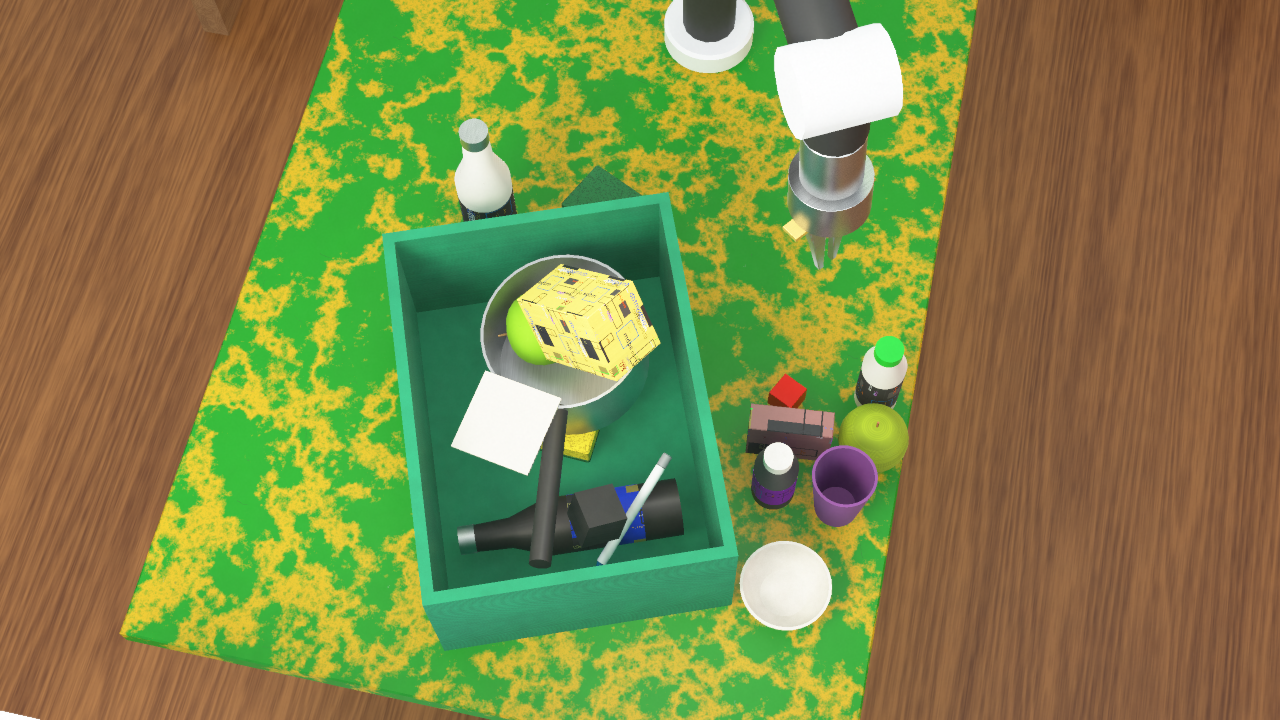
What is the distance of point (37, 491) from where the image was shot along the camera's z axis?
2.698 meters

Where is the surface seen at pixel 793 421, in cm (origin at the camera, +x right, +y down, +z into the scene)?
(16.0, 6.4, 171.2)

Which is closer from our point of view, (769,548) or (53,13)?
(769,548)

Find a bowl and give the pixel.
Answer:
(785,585)

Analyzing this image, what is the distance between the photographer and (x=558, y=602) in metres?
1.596

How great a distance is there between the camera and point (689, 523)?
174.0 centimetres

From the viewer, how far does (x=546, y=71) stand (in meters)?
1.979

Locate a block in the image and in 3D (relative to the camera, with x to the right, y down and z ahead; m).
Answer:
[596, 515], at (-0.043, 0.154, 1.628)

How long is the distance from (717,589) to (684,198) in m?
0.492

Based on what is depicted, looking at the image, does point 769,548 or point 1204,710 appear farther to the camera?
point 1204,710

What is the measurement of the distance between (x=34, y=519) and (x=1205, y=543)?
1895 mm

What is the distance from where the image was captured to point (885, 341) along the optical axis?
1.688m

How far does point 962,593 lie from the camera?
102.65 inches

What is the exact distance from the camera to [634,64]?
1981 millimetres

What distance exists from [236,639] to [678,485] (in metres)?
0.487

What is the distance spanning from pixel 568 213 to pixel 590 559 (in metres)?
0.363

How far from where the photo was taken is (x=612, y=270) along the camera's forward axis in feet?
5.605

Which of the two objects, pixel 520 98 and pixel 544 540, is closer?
pixel 544 540

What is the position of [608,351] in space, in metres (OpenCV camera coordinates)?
(-0.031, -0.008, 1.608)
